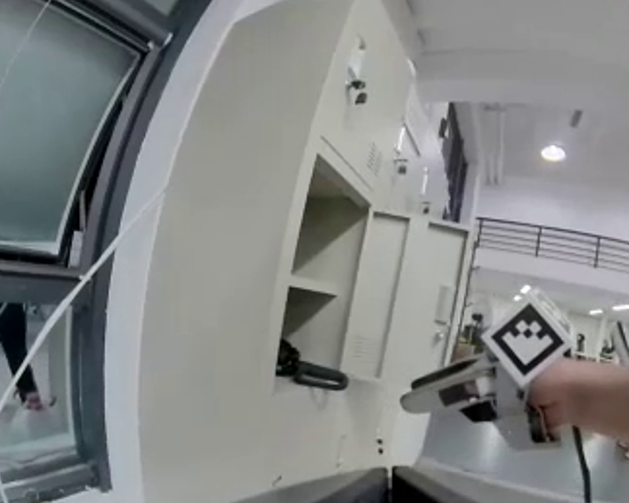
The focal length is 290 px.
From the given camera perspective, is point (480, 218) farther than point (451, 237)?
Yes

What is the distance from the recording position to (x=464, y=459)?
1.350 meters

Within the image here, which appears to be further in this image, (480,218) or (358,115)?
(480,218)

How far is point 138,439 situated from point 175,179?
656mm

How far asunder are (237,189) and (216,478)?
0.545 m

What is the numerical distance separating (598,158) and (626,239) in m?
1.804

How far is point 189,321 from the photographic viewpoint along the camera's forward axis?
563 millimetres

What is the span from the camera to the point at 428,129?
1026mm

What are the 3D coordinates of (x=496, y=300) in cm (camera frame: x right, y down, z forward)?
(377.5, 87.7, 533.1)

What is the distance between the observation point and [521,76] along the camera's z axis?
1.428 meters

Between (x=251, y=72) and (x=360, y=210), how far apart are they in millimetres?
404

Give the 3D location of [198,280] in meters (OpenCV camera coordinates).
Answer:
(-0.223, 0.049, 0.568)

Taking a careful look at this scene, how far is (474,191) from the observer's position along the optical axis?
5.815 m

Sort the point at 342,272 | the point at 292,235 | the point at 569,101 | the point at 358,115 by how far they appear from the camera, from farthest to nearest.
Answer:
the point at 569,101
the point at 342,272
the point at 358,115
the point at 292,235

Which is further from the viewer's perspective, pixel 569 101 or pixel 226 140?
pixel 569 101

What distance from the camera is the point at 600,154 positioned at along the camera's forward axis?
3916 millimetres

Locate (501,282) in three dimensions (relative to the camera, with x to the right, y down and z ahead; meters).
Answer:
(3.936, 0.501, 5.410)

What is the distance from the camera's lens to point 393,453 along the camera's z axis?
40.70 inches

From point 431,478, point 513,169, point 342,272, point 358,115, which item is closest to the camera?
point 431,478

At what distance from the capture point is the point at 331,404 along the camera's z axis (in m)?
0.616

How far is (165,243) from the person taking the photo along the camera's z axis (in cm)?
66.9

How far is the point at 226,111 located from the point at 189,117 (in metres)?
0.164

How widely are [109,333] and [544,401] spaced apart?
1027 mm
